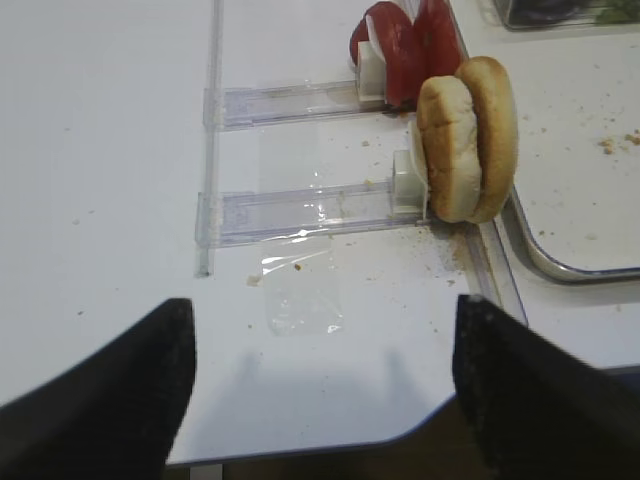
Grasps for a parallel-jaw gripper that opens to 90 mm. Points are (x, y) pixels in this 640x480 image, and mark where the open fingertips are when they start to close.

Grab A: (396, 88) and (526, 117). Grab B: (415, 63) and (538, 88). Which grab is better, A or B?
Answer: A

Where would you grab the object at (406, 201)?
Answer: [[404, 115], [528, 144]]

